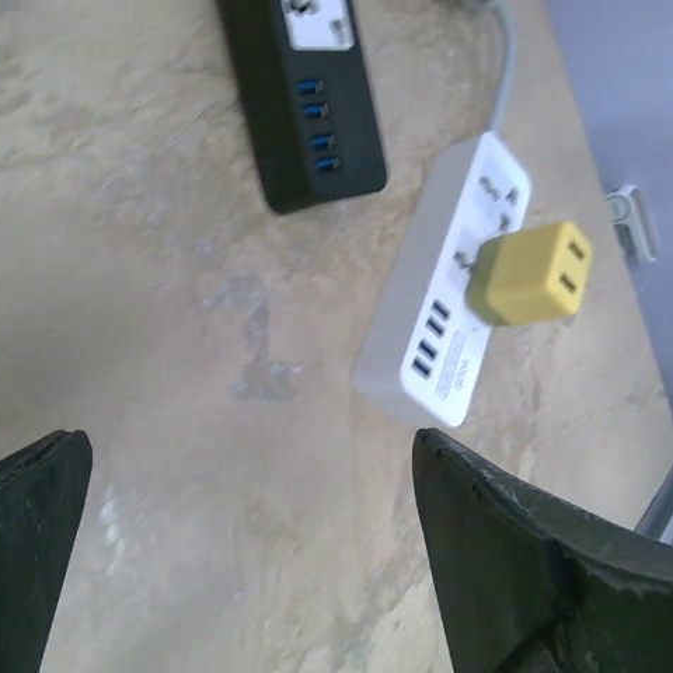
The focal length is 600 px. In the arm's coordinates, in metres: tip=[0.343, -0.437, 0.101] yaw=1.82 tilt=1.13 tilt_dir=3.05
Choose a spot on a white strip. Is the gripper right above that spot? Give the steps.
White strip: pixel (433, 344)
Spot straight below the gripper: (121, 448)
Offset right in the image ≈ 0.133 m
Offset up in the image ≈ 0.049 m
Image right, in the arm's axes = (cos(yaw), sin(yaw)) = (cos(1.82), sin(1.82)) = (-0.247, 0.969)
Image up, in the arm's axes = (-sin(yaw), cos(yaw)) = (-0.969, -0.247)
Move = offset right × image right + offset up × image up = 0.133 × (-0.247, 0.969) + 0.049 × (-0.969, -0.247) = (-0.080, 0.117) m
New position = tip + move = (0.343, -0.437) + (-0.080, 0.117) = (0.263, -0.320) m
Distance to move = √((-0.080)² + 0.117²) = 0.142 m
Lined up (within 0.02 m)? 0.142 ≥ 0.02, so no
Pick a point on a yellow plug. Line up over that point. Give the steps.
Yellow plug: pixel (532, 274)
Spot straight below the gripper: (121, 448)
Offset right in the image ≈ 0.157 m
Offset up in the image ≈ 0.078 m
Image right, in the arm's axes = (cos(yaw), sin(yaw)) = (cos(1.82), sin(1.82)) = (-0.247, 0.969)
Image up, in the arm's axes = (-sin(yaw), cos(yaw)) = (-0.969, -0.247)
Move = offset right × image right + offset up × image up = 0.157 × (-0.247, 0.969) + 0.078 × (-0.969, -0.247) = (-0.114, 0.133) m
New position = tip + move = (0.343, -0.437) + (-0.114, 0.133) = (0.229, -0.304) m
Distance to move = √((-0.114)² + 0.133²) = 0.175 m
Lined up before the move (within 0.02 m)? 0.175 ≥ 0.02, so no
